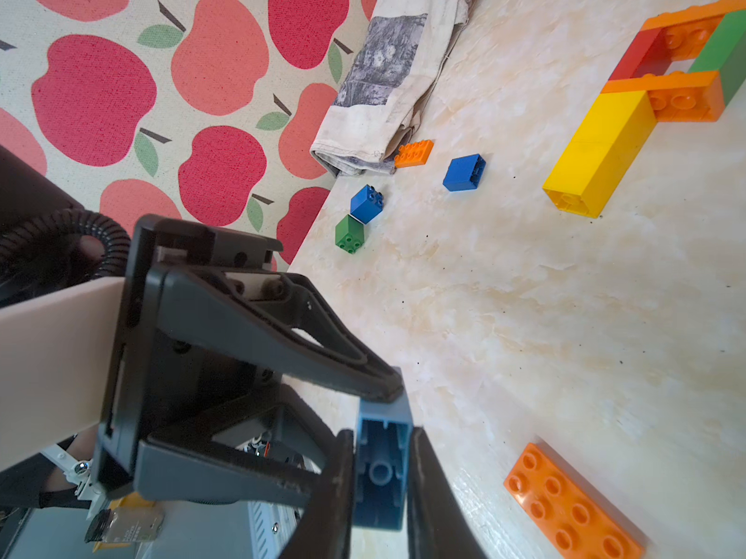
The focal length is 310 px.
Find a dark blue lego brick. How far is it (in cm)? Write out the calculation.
Location: (466, 167)
Edges: (449, 166), (480, 178)
Span in pixels = sqrt((480 - 449)**2 + (178 - 166)**2) = 33 px
True span ~ 3.7 cm
Distance from the camera = focal length * true span / span in pixels = 310 * 3.7 / 33 = 34.8 cm
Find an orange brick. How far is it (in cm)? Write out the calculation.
Location: (683, 96)
Edges: (663, 76), (663, 121)
Span in pixels = 121 - 76 = 45 px
True span ~ 3.1 cm
Distance from the camera = focal length * true span / span in pixels = 310 * 3.1 / 45 = 21.4 cm
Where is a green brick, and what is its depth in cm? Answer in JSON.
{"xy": [733, 49], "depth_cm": 18.5}
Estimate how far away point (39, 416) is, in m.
0.090
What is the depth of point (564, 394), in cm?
20.6
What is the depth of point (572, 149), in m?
0.236
